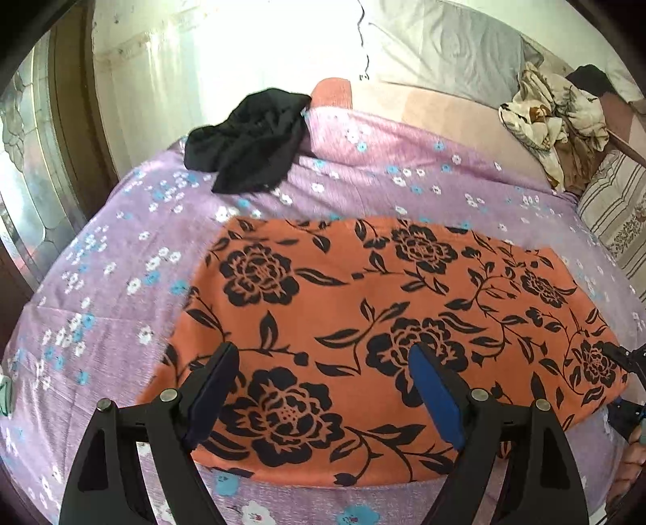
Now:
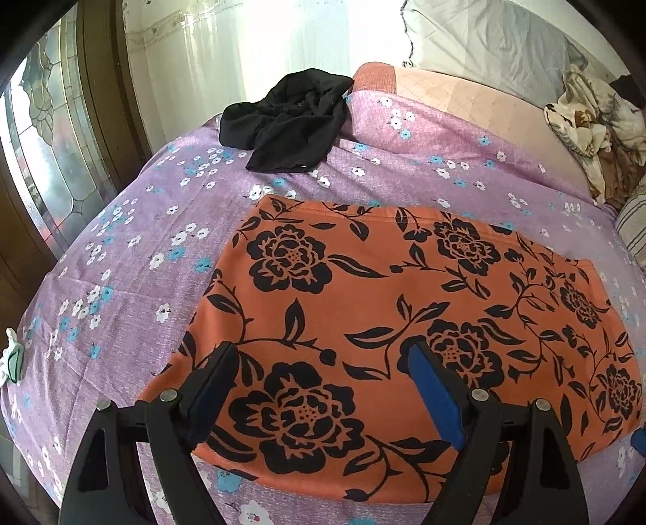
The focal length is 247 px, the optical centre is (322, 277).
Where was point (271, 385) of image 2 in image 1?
[253, 391]
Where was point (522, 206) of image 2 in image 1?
[479, 204]
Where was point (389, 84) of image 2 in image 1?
[345, 99]
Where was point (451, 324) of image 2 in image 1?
[413, 320]
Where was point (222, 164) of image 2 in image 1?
[188, 187]
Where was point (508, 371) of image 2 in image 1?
[471, 357]
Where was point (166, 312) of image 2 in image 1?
[148, 334]
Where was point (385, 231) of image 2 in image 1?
[346, 242]
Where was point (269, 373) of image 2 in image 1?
[250, 380]
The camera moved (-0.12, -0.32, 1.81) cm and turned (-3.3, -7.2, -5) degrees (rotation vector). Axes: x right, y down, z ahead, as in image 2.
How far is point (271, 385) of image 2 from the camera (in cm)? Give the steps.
In image 1: (253, 391)
Lens distortion: too large to triangulate
Depth ≈ 13.6 cm
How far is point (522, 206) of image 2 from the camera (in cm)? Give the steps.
In image 1: (479, 204)
Lens distortion: too large to triangulate
Depth ≈ 32.1 cm
